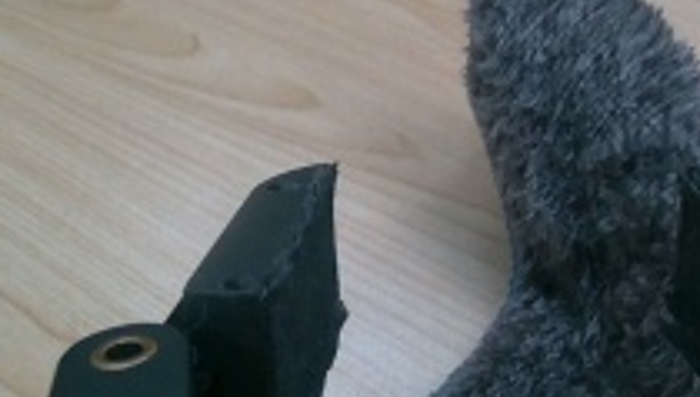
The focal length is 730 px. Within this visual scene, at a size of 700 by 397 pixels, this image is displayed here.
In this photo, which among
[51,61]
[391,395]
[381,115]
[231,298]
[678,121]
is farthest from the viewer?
[51,61]

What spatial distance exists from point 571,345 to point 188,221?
11.0 cm

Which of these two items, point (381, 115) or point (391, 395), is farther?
point (381, 115)

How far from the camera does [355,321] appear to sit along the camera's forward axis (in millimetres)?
184

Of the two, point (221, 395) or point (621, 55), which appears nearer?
point (221, 395)

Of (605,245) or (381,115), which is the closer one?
(605,245)

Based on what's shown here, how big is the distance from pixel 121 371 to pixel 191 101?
6.95 inches

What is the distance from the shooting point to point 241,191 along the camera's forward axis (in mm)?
212

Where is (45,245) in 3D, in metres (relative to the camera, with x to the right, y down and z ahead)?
(-0.082, 0.013, 0.211)

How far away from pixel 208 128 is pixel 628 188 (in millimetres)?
135

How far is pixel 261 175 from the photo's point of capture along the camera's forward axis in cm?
21.5

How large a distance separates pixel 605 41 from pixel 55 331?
15.1cm

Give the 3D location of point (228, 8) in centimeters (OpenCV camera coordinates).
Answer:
(-4.2, -6.7, 26.2)

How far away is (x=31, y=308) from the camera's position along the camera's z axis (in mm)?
200

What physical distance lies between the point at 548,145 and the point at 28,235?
0.481 feet

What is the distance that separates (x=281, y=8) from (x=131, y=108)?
0.06 metres

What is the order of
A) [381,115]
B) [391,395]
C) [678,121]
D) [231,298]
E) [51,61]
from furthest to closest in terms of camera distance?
[51,61]
[381,115]
[391,395]
[678,121]
[231,298]

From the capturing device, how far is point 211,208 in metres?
0.21

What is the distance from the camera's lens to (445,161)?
0.21 meters

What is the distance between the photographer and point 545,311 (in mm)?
161

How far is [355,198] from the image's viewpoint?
20.6 cm

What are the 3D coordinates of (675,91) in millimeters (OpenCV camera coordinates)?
(66, -22, 139)

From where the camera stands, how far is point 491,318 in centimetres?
17.9
